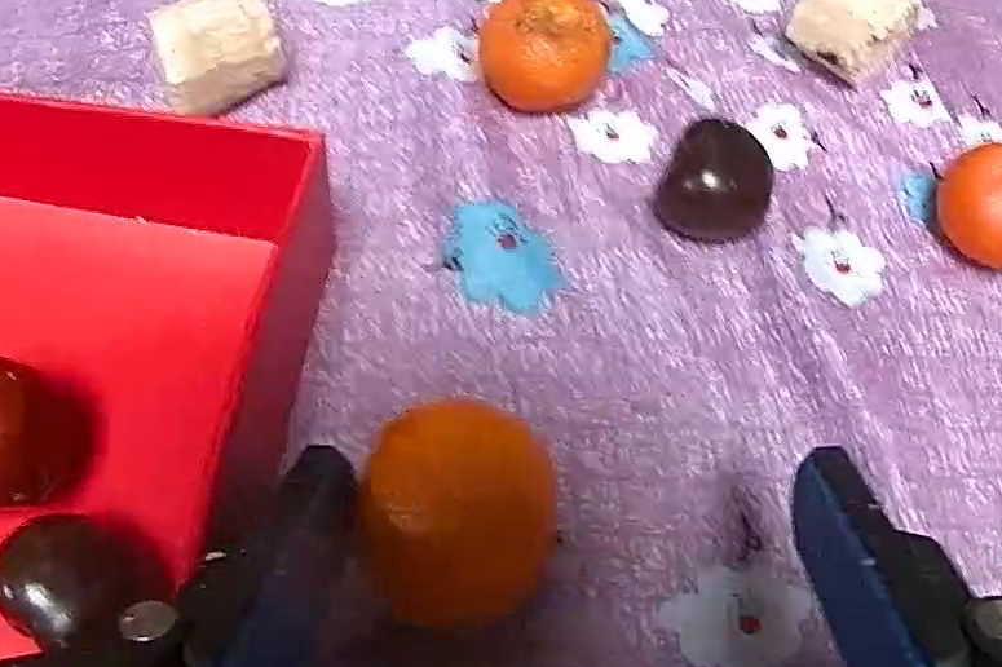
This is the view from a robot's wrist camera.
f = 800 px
To bring the ungripped orange at [459, 489] to the red tray at [142, 256], is the motion to the right or to the left in the image?
=> left
left or right: which way does the small dark fruit at [718, 180] go to reach the ungripped orange at [459, 489]?
=> left
The small dark fruit at [718, 180] narrower than 4 cm? Answer yes or no.
=> Yes
if the fingers only open to 7 cm, is the ungripped orange at [459, 489] narrow enough for them? Answer yes or no.
=> Yes
to bring the small dark fruit at [718, 180] to the ungripped orange at [459, 489], closer to camera or farther from camera?
=> closer
Direction in the image for moving the red tray at [142, 256] to the ungripped orange at [459, 489]? Answer up or down.
=> down
